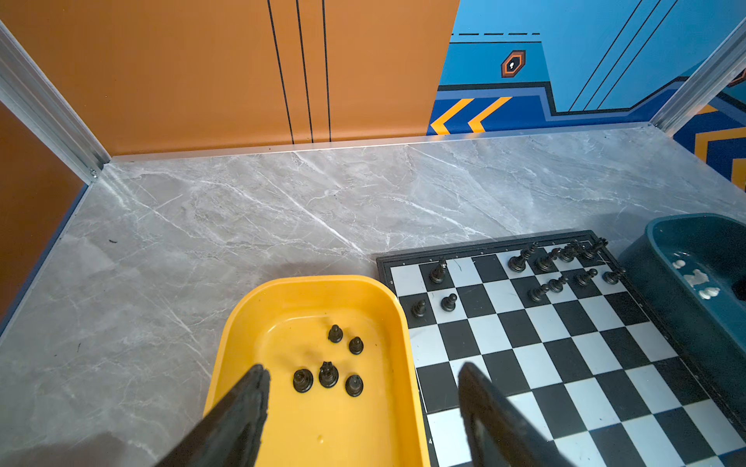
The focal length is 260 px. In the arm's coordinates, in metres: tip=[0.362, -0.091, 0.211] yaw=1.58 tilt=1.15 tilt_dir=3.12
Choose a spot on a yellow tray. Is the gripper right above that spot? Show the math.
Yellow tray: at (325, 429)
Where the gripper would land: (348, 427)
Offset right in the picture ~ -0.021 m
Offset up in the picture ~ -0.001 m
Picture right, in the arm's axes = (cos(yaw), sin(yaw)) = (cos(1.58), sin(1.58)) = (-0.009, 1.000)
Picture up, in the arm's axes = (-sin(yaw), cos(yaw)) = (-1.000, -0.009)
Move = offset right * picture right + offset up * picture up = -0.021 * (-0.009, 1.000) + (-0.001) * (-1.000, -0.009) = (0.001, -0.021) m
Goal = tip + move = (0.362, -0.091) + (0.001, -0.021) = (0.363, -0.112) m
Distance to move = sqrt(0.001**2 + (-0.021)**2) = 0.021 m
Lined up (within 0.02 m)? 0.021 >= 0.02, so no
